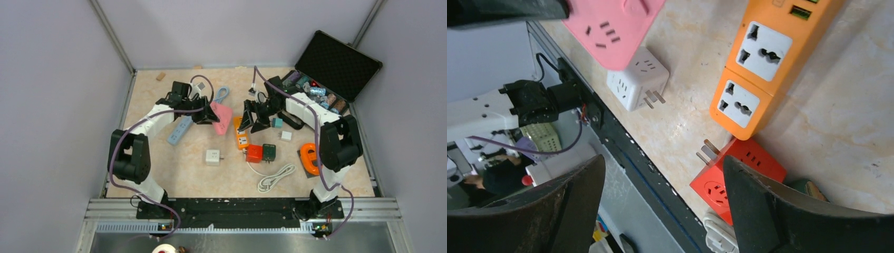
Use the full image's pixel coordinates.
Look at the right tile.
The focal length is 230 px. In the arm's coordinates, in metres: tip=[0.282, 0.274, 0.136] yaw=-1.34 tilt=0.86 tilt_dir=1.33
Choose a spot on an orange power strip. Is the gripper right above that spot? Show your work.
Orange power strip: pixel (763, 68)
Going straight down, the gripper lands at: (737, 116)
Offset right in the picture ≈ 0.015 m
Offset up in the picture ≈ 0.047 m
Picture right, in the arm's axes = (cos(yaw), sin(yaw)) = (cos(-1.34), sin(-1.34)) = (0.229, -0.973)
Picture up, in the arm's axes = (-sin(yaw), cos(yaw)) = (0.973, 0.229)
Move = offset right × picture right + offset up × picture up = 0.015 × (0.229, -0.973) + 0.047 × (0.973, 0.229) = (0.049, -0.004) m
Goal = tip + move = (0.282, 0.274) + (0.049, -0.004) = (0.331, 0.270) m
Distance to move = √(0.049² + (-0.004)²) = 0.049 m
Lined up (within 0.02 m)? 0.049 ≥ 0.02, so no
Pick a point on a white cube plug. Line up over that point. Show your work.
White cube plug: pixel (636, 79)
Going straight down, the gripper lands at: (737, 116)
Offset right in the picture ≈ -0.124 m
Offset up in the picture ≈ 0.010 m
Picture right, in the arm's axes = (cos(yaw), sin(yaw)) = (cos(-1.34), sin(-1.34)) = (0.229, -0.973)
Picture up, in the arm's axes = (-sin(yaw), cos(yaw)) = (0.973, 0.229)
Move = offset right × picture right + offset up × picture up = -0.124 × (0.229, -0.973) + 0.010 × (0.973, 0.229) = (-0.019, 0.123) m
Goal = tip + move = (0.282, 0.274) + (-0.019, 0.123) = (0.263, 0.397) m
Distance to move = √((-0.019)² + 0.123²) = 0.124 m
Lined up already (within 0.02 m)? 0.124 ≥ 0.02, so no
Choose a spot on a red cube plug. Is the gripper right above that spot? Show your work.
Red cube plug: pixel (715, 188)
Going straight down, the gripper lands at: (737, 116)
Offset right in the picture ≈ 0.006 m (measured in the arm's xy plane; from this camera angle, the point appears left of the landing spot)
Offset up in the picture ≈ -0.063 m
Picture right, in the arm's axes = (cos(yaw), sin(yaw)) = (cos(-1.34), sin(-1.34)) = (0.229, -0.973)
Picture up, in the arm's axes = (-sin(yaw), cos(yaw)) = (0.973, 0.229)
Move = offset right × picture right + offset up × picture up = 0.006 × (0.229, -0.973) + (-0.063) × (0.973, 0.229) = (-0.060, -0.020) m
Goal = tip + move = (0.282, 0.274) + (-0.060, -0.020) = (0.222, 0.254) m
Distance to move = √((-0.060)² + (-0.020)²) = 0.063 m
Lined up (within 0.02 m)? 0.063 ≥ 0.02, so no
